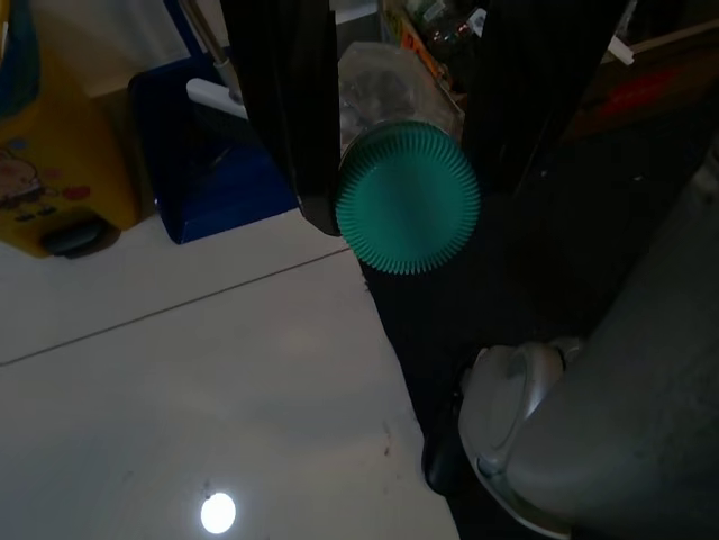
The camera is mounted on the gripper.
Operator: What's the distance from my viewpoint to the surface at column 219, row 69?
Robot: 18.0 in
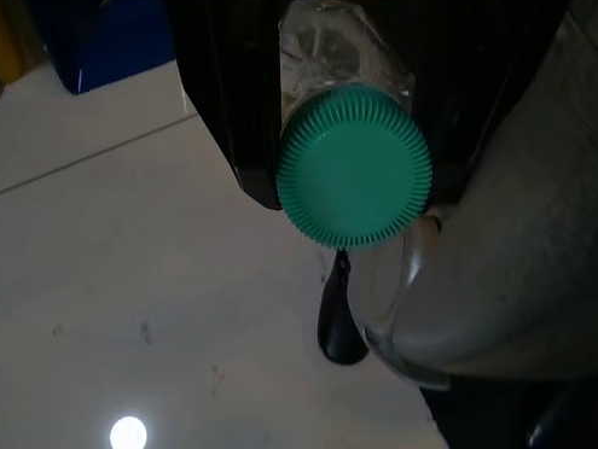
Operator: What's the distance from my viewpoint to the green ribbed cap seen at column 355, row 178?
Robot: 3.6 in
